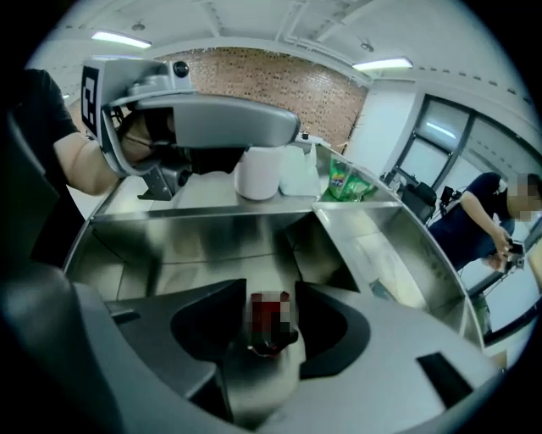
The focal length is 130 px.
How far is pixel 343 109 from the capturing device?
2417mm

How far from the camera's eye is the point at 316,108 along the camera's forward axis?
248.8cm

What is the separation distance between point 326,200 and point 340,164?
91mm

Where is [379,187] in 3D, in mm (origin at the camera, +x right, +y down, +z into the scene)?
(237, -66, 229)

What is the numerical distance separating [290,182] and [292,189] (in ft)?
0.051

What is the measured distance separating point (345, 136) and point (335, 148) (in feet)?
1.460

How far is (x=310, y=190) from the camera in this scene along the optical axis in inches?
11.20

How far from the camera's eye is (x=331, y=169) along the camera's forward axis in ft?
0.930

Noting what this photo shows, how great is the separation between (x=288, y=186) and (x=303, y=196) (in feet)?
0.136

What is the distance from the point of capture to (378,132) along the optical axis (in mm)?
1959

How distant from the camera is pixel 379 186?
0.228m

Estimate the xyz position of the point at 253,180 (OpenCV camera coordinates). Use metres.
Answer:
(-0.031, -0.066, 0.221)

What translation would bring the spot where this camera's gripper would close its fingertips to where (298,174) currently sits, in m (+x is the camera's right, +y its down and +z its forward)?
(0.067, -0.150, 0.168)

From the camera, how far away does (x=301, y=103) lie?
2430 millimetres

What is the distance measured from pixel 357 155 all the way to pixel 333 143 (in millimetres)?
819

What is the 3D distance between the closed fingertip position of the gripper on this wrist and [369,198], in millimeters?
302

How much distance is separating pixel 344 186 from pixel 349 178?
0.021 metres

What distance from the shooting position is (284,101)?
240.5 centimetres

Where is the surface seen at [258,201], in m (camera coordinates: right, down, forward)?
(-0.024, -0.032, 0.248)

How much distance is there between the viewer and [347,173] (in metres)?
0.250
